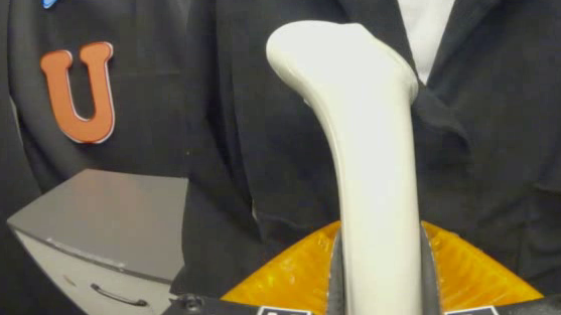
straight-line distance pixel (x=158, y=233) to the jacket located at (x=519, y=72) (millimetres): 511
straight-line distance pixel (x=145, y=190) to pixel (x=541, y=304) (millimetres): 635
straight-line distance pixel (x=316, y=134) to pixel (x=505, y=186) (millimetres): 179
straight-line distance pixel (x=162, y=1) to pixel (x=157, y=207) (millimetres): 519
